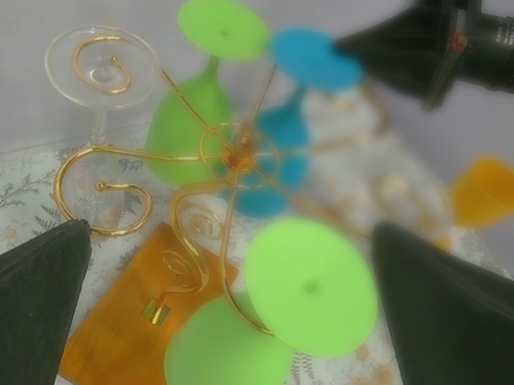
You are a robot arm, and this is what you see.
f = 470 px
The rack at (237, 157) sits 16.0 cm from the gripper's fingertips.
